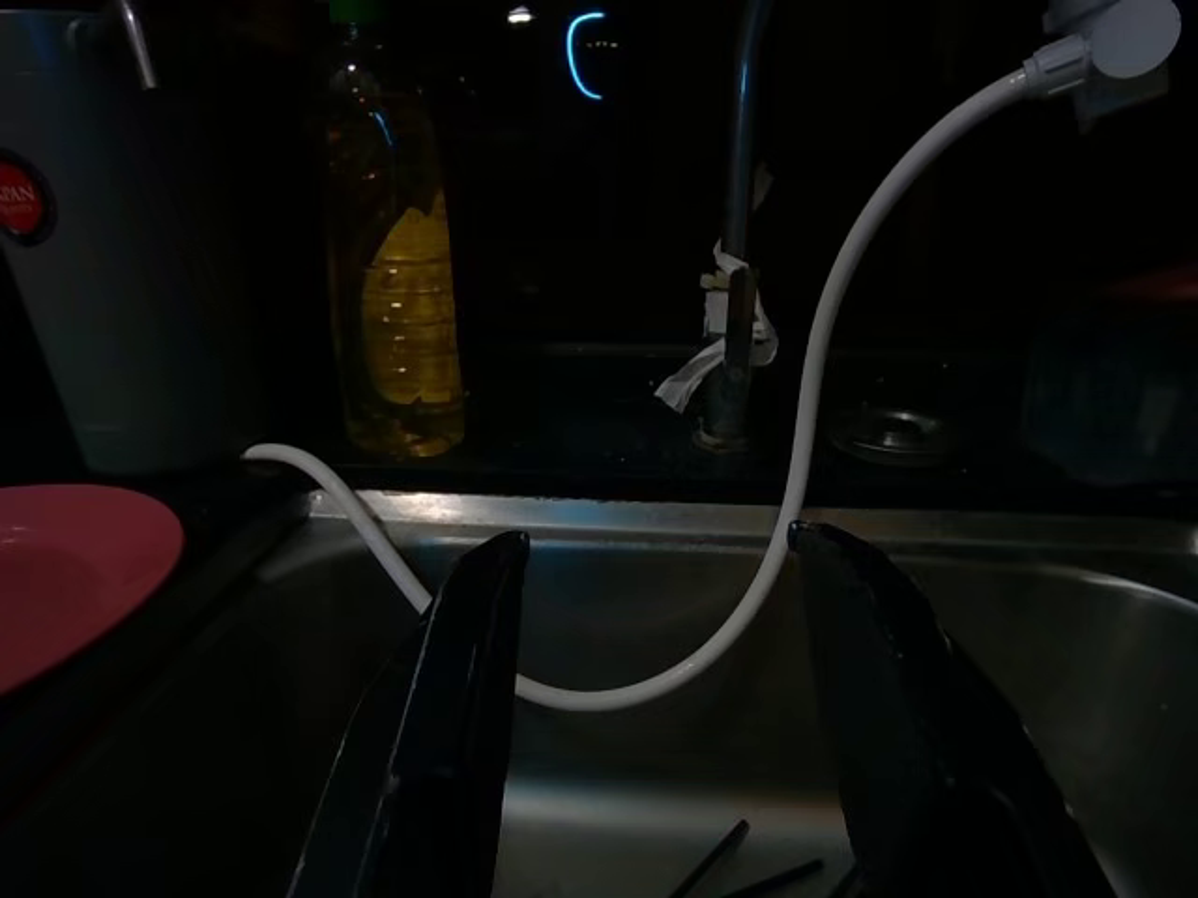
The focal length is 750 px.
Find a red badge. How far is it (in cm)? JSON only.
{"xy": [27, 206], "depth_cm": 38.0}
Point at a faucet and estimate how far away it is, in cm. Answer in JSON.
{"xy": [721, 429], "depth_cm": 46.1}
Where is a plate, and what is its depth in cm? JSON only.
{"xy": [88, 552], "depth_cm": 35.5}
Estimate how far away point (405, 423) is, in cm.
48.0
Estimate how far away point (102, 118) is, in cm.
37.2
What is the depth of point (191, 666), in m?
0.350
